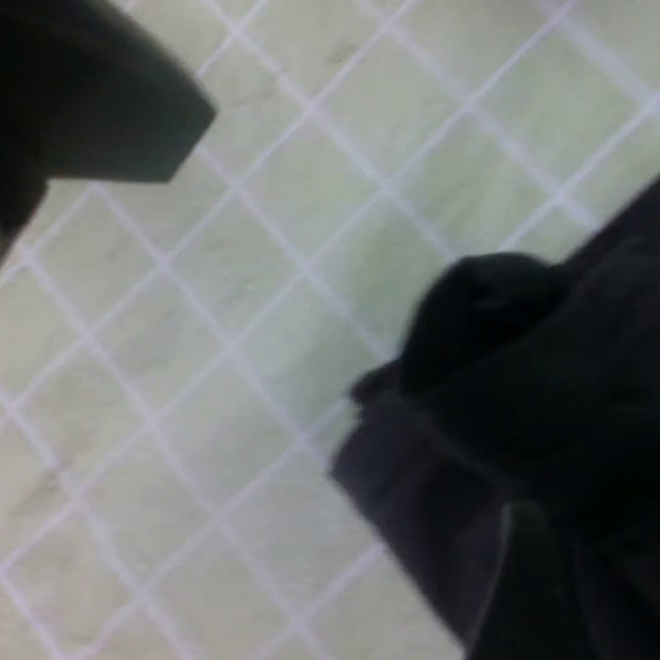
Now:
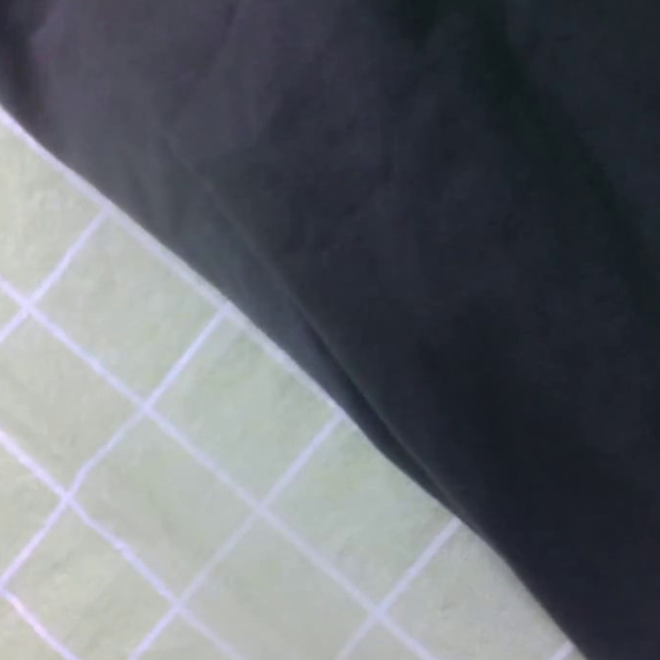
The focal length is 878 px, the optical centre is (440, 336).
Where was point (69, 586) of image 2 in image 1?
out of view
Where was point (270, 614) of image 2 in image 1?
out of view
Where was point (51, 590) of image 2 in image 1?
out of view
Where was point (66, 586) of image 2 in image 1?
out of view
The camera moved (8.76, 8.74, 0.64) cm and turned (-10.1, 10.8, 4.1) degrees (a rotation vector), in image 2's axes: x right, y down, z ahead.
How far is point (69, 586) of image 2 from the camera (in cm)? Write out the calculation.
Same point in image 1: out of view, so can't triangulate
Depth ≈ 28.1 cm
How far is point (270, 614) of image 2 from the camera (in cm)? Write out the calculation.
Same point in image 1: out of view, so can't triangulate
Depth ≈ 27.2 cm
